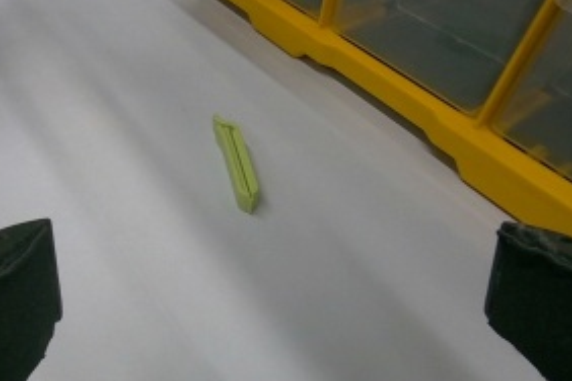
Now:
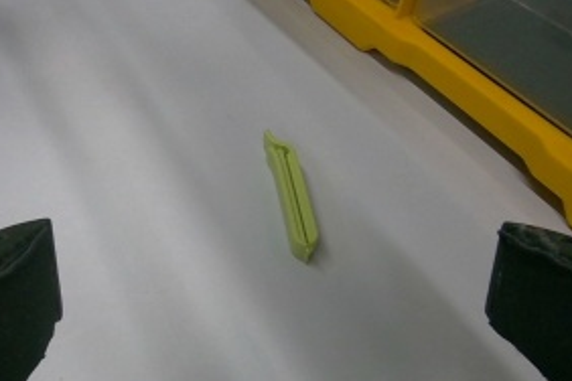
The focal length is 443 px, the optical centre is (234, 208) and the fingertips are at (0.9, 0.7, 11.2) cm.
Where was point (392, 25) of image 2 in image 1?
[316, 33]
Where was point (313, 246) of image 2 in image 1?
[255, 197]
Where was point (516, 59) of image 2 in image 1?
[412, 54]
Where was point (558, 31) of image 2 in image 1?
[448, 38]
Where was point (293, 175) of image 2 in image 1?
[237, 146]
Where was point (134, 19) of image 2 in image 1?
[98, 36]
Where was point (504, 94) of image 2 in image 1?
[406, 81]
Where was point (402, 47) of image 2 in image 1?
[325, 50]
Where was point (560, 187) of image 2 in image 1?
[452, 148]
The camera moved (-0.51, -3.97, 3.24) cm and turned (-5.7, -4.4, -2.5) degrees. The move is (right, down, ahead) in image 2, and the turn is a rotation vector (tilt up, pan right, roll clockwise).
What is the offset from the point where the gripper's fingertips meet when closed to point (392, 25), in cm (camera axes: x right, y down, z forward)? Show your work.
Same point in image 1: (316, 33)
Lens distortion: small
Corrected for the turn = (316, 33) rotated by (5.7, 4.4, 2.5) degrees = (366, -19)
Shift in y = -19 − 25 = -44 px
Pixels from centre = -19 − 208 = -227 px
Depth = (focal length × move down − pixels from centre × move ahead) / shift = (443 × (-3.97) − (-227) × 3.24) / (-44) = (-1758.71 − (-735.48)) / (-44) = -1023.23 / (-44) = 23.3 cm
Right of the camera = (x − centre x) × depth / focal length = (392 − 234) × 23.3 / 443 = 8.3 cm
Down from the camera = (y − centre y) × depth / focal length = (25 − 208) × 23.3 / 443 = -9.6 cm
From the fingertips = (right, down, depth) − fingertips = (8.3, -9.6, 23.3) − (0.9, 0.7, 11.2) = (7.4, -10.3, 12.1) cm
Between the fingers? no
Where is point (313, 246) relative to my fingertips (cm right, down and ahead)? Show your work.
Same point in image 1: (255, 197)
Lens distortion: small
Corrected for the turn = (255, 197) rotated by (5.7, 4.4, 2.5) degrees = (291, 154)
Shift in y = 154 − 246 = -92 px
Pixels from centre = 154 − 208 = -54 px
Depth = (focal length × move down − pixels from centre × move ahead) / shift = (443 × (-3.97) − (-54) × 3.24) / (-92) = (-1758.71 − (-174.96)) / (-92) = -1583.75 / (-92) = 17.2 cm
Right of the camera = (x − centre x) × depth / focal length = (313 − 234) × 17.2 / 443 = 3.1 cm
Down from the camera = (y − centre y) × depth / focal length = (246 − 208) × 17.2 / 443 = 1.5 cm
From the fingertips = (right, down, depth) − fingertips = (3.1, 1.5, 17.2) − (0.9, 0.7, 11.2) = (2.2, 0.8, 6.0) cm
Between the fingers? no
